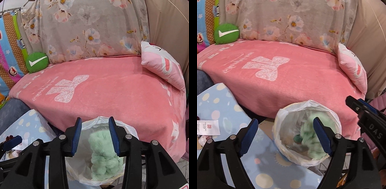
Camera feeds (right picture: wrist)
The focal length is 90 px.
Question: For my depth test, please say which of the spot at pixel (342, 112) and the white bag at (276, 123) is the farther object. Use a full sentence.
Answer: As for the spot at pixel (342, 112) and the white bag at (276, 123), the farther away is the spot at pixel (342, 112).

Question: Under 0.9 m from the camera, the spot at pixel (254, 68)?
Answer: yes

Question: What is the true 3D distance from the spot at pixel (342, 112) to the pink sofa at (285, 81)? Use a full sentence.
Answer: In the real scene, the spot at pixel (342, 112) and the pink sofa at (285, 81) are separated by 0.30 m, point to point.

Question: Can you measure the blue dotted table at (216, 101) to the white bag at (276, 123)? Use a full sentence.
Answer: The segment joining the blue dotted table at (216, 101) and the white bag at (276, 123) has a length of 0.30 m.

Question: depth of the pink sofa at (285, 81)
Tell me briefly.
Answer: The depth of the pink sofa at (285, 81) is 0.40 m.

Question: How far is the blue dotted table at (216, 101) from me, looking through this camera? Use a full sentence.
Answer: The distance between the lens and the blue dotted table at (216, 101) is 0.30 m.

